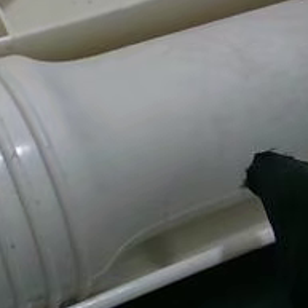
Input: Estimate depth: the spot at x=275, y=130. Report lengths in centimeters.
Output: 12.1 centimeters.
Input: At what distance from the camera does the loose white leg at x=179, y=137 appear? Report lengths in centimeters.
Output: 11.2 centimeters.
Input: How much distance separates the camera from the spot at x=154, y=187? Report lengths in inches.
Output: 4.4 inches.
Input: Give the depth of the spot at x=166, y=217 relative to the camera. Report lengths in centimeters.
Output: 11.9 centimeters.
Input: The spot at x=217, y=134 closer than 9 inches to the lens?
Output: Yes.
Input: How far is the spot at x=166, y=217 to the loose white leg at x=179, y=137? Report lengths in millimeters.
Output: 16 millimeters.
